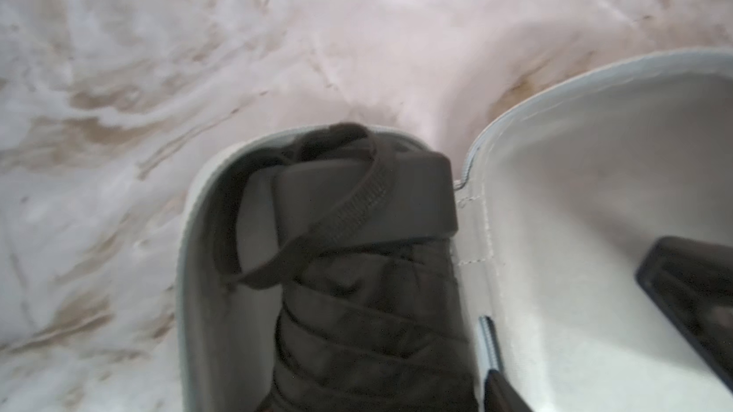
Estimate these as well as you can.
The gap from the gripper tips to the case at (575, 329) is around 8 centimetres.
